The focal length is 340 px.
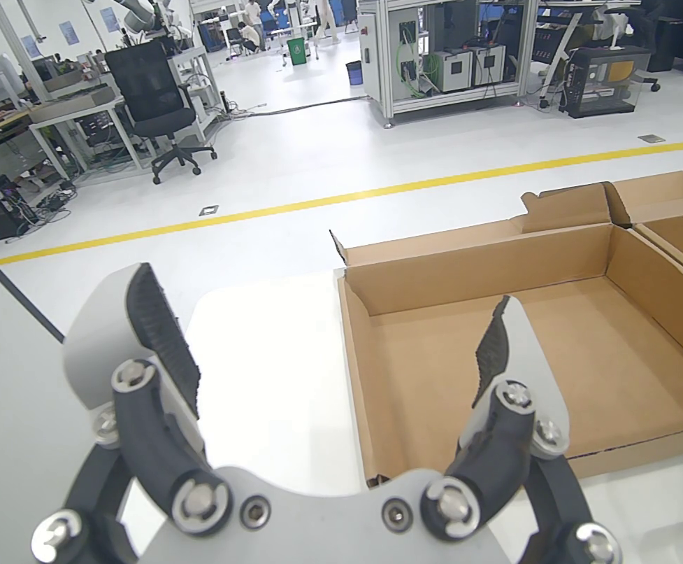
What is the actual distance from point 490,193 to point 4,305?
206.0cm

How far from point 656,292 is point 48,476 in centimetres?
79.8

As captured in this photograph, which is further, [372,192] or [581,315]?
[372,192]

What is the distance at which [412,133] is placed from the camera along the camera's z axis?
2.71 metres

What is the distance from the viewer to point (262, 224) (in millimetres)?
1997

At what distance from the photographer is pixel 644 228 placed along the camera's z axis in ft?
1.17

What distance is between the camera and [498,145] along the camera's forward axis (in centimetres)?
234.4

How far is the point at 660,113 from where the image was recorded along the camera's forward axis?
94.01 inches

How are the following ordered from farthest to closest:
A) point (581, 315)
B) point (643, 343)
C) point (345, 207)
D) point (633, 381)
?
point (345, 207) > point (581, 315) > point (643, 343) > point (633, 381)

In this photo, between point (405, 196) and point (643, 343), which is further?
point (405, 196)

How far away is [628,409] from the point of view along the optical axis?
0.28 metres

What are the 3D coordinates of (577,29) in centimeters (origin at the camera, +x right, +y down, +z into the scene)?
(195.3, -208.3, 264.5)

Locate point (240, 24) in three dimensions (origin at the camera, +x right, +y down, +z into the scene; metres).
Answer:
(-1.700, -4.326, 5.359)

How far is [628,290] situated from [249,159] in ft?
9.51

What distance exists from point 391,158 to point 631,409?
2.38 meters

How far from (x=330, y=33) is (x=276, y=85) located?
2.09 metres

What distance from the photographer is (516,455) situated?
0.07 m

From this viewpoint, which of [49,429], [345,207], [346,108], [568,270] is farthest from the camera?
[346,108]

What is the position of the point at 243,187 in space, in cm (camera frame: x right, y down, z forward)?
(-72.4, -69.7, 243.4)

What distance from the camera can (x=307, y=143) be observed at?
9.453 feet

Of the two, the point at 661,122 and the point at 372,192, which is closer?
the point at 372,192

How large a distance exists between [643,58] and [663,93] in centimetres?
49.1

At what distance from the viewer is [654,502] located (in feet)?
0.75
